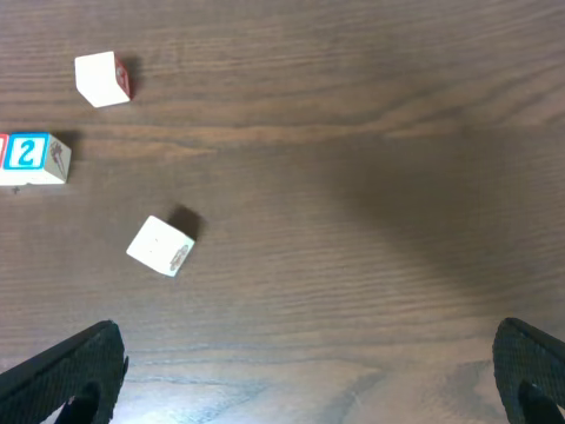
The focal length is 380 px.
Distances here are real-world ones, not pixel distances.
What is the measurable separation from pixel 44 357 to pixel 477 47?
38.2 cm

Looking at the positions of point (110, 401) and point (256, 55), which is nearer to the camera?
point (110, 401)

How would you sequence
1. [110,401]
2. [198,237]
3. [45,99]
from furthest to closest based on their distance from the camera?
1. [45,99]
2. [198,237]
3. [110,401]

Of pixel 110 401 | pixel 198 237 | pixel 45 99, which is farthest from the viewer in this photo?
pixel 45 99

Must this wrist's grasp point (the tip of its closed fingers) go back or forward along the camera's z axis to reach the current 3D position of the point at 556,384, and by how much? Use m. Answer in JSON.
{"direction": "back", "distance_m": 0.029}

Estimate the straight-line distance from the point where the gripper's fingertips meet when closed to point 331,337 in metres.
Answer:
0.191

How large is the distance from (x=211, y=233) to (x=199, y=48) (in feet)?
0.555

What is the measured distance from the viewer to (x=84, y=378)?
0.086 m

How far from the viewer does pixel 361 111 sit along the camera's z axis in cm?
32.0

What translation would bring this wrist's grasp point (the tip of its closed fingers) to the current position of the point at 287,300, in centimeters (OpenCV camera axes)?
(-0.1, 3.1, 18.7)

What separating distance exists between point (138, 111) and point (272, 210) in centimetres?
14.4

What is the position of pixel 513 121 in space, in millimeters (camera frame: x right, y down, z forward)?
(197, -77, 312)

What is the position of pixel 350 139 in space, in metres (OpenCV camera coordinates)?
(0.056, -0.060, 0.314)

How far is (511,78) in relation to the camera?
32.3 centimetres

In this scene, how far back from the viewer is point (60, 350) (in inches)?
3.22

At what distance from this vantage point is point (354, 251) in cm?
29.0

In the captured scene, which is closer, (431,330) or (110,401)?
(110,401)

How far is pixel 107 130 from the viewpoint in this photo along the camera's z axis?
32.5cm

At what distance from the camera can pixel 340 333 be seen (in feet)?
0.901

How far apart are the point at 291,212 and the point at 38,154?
0.191 m

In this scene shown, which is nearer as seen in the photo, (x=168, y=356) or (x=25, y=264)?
(x=168, y=356)

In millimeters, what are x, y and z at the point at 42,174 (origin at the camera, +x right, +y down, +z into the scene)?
(-178, -28, 292)

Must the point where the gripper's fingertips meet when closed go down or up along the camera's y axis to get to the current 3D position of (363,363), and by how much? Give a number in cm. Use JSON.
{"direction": "down", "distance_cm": 7.3}

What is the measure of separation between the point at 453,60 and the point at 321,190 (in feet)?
0.560

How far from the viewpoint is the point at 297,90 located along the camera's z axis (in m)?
0.328

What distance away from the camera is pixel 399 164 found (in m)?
0.306

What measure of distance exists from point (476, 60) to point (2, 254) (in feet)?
1.383
